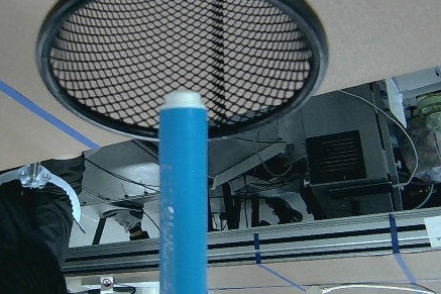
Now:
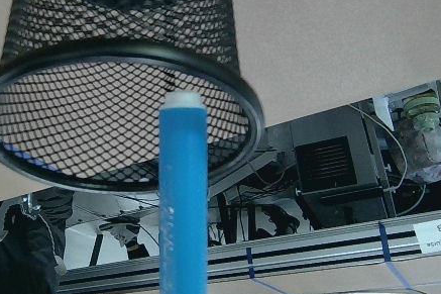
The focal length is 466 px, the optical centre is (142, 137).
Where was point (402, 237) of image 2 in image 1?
[411, 230]
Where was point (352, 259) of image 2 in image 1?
[360, 249]
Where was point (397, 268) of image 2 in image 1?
[404, 261]
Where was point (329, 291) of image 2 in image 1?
[333, 281]
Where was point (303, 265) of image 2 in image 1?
[310, 253]
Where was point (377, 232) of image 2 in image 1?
[387, 224]
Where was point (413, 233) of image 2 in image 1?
[423, 227]
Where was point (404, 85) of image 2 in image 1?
[440, 61]
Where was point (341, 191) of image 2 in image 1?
[350, 185]
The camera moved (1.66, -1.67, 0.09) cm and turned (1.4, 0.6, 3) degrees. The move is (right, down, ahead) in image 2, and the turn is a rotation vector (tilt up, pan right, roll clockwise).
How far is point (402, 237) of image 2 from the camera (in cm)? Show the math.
Match in image 1: (411, 230)
Lens distortion: small
With the camera's turn undone = (411, 230) rotated by (-1.4, -0.6, -3) degrees = (411, 227)
Parallax in y = 227 - 237 = -10 px
Pixels from centre = 227 - 137 = 90 px
Depth = (focal length * move down - pixels from centre * move ahead) / parallax = (466 * (-1.67) - 90 * 0.09) / (-10) = (-778.22 - 8.1) / (-10) = -786.32 / (-10) = 78.6 cm
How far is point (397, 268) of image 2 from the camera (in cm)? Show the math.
Match in image 1: (404, 261)
Lens distortion: small
With the camera's turn undone = (404, 261) rotated by (-1.4, -0.6, -3) degrees = (406, 259)
Parallax in x = 406 - 397 = 9 px, too small to triangulate
Depth by eye ~ 84.1 cm
